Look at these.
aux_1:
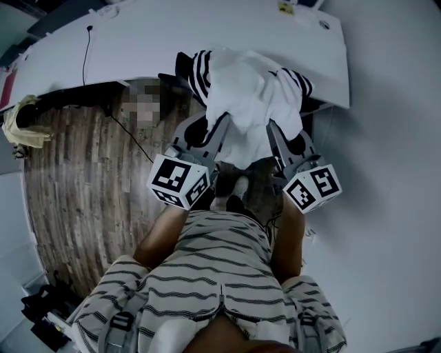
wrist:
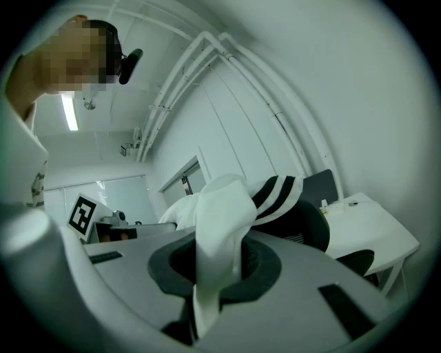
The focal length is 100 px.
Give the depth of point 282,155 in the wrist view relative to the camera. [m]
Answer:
0.81 m
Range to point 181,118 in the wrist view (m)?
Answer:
1.65 m
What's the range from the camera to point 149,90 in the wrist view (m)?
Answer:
1.56 m
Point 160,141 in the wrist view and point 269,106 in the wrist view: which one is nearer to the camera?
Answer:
Point 269,106 in the wrist view
